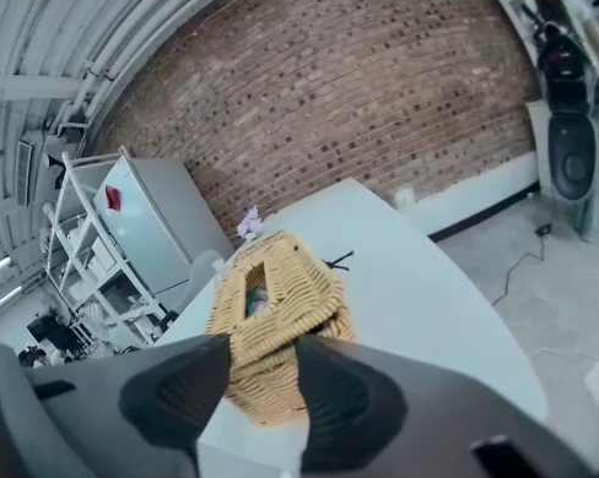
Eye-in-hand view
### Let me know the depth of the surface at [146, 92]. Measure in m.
Looks like 1.046 m.

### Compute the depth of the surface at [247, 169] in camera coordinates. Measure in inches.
About 51.4 in from the camera.

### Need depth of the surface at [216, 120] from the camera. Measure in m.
About 1.165 m.

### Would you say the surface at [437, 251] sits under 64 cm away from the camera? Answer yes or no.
Yes.

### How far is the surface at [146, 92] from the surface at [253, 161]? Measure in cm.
Straight line: 125.3 cm.

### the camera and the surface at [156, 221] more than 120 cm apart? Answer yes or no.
No.

